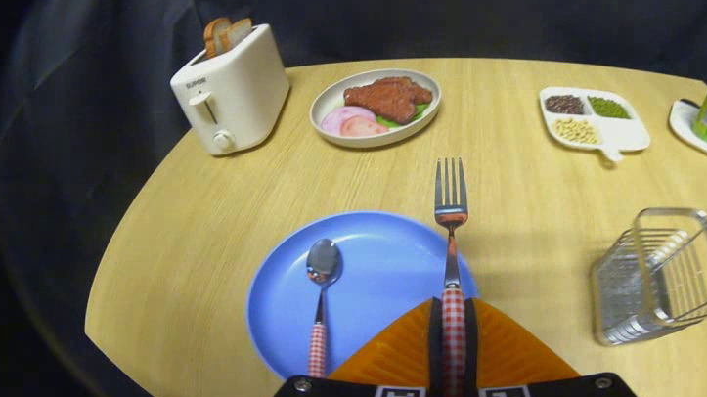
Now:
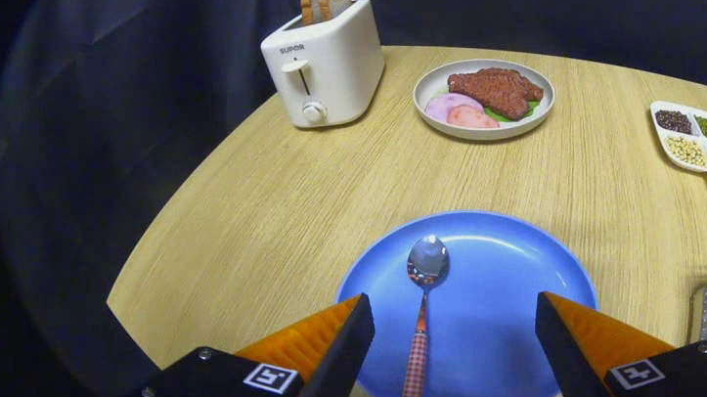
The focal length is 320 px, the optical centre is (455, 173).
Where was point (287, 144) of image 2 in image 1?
[206, 171]
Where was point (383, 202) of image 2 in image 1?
[286, 214]
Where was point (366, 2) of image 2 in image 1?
[265, 28]
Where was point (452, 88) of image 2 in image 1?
[347, 101]
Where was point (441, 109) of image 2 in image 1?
[336, 122]
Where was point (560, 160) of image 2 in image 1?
[446, 156]
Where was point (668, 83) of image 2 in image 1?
[564, 69]
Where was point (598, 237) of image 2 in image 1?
[484, 223]
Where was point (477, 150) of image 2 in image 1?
[369, 156]
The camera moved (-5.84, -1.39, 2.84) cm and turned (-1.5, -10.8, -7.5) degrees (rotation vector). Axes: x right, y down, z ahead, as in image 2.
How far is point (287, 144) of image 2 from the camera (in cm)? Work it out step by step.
Match in image 1: (206, 171)
Lens distortion: too large to triangulate
Estimated depth ≈ 44.3 cm
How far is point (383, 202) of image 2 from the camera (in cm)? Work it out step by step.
Match in image 1: (286, 214)
Lens distortion: too large to triangulate
Estimated depth ≈ 34.5 cm
